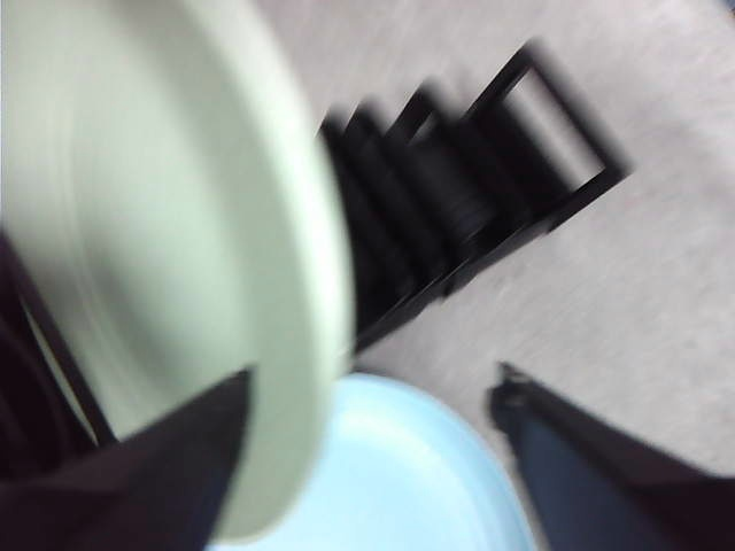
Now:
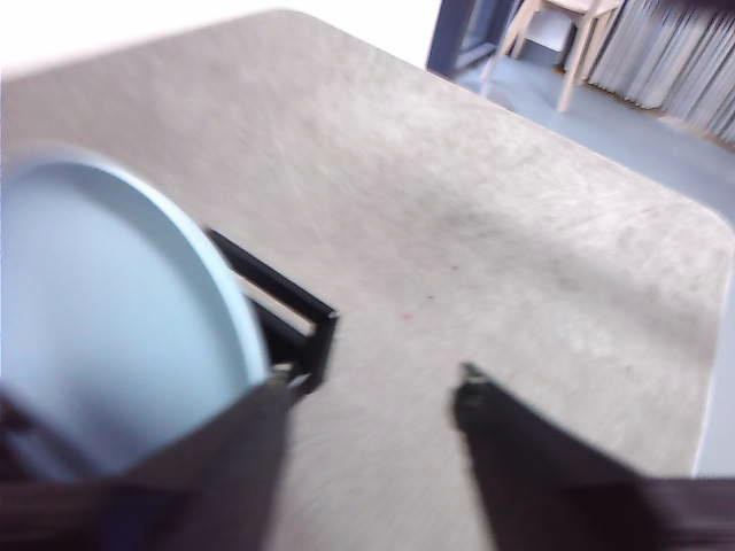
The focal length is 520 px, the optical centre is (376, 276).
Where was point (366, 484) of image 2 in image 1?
[571, 330]
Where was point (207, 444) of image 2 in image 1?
on the gripper
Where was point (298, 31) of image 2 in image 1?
out of view
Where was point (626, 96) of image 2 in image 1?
out of view
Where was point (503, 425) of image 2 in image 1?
on the gripper
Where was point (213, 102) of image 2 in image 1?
out of view
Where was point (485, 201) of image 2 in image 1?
[697, 129]
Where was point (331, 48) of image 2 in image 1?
out of view
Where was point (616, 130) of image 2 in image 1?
out of view
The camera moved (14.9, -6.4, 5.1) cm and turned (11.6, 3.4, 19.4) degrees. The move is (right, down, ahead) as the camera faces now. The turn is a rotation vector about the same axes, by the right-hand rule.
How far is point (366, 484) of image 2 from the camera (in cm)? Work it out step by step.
Same point in image 1: (571, 330)
Lens distortion: small
Corrected for the turn = (571, 330) rotated by (-11.6, -3.4, -19.4) degrees = (567, 371)
Disparity in x = 567 - 366 = 201 px
Pixels from centre = 567 - 376 = 191 px
Depth = (focal length * move right - pixels from centre * move ahead) / disparity = (520 * 14.9 - 191 * 5.1) / 201 = (7748 - 974.1) / 201 = 6773.9 / 201 = 33.7 cm
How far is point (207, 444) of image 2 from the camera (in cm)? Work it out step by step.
Same point in image 1: it moves with the camera, so can't triangulate
Depth by eye ≈ 9.0 cm
